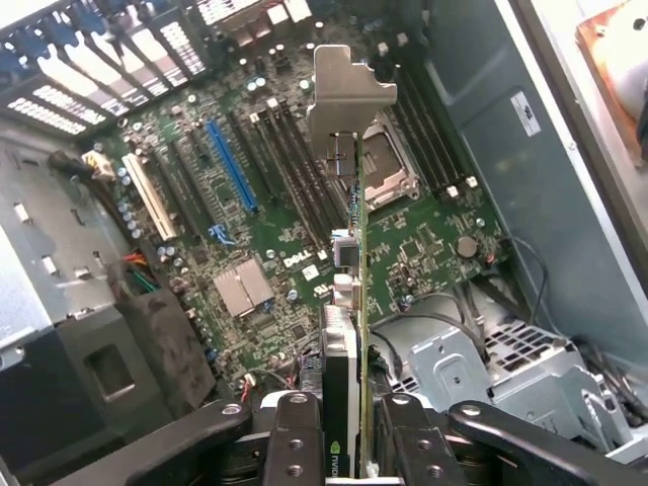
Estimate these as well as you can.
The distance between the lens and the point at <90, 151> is 35.3 centimetres.
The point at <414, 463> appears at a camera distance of 7.7 centimetres.
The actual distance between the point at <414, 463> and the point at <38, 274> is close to 25.7 centimetres.
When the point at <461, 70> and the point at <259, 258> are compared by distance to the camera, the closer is the point at <461, 70>.
